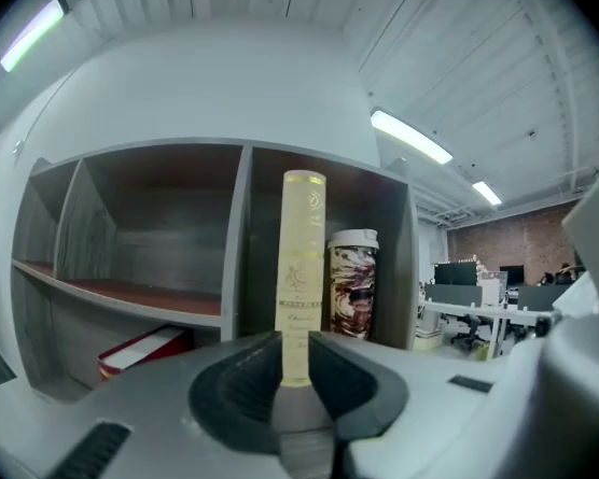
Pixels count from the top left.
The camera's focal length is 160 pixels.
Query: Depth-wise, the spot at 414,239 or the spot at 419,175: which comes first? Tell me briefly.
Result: The spot at 414,239 is the nearer one.
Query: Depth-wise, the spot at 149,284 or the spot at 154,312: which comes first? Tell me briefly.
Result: The spot at 154,312 is the nearer one.
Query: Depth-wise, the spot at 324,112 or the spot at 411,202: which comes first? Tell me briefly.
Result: The spot at 411,202 is the nearer one.
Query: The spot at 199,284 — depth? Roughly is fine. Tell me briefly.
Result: Depth: 26 cm.
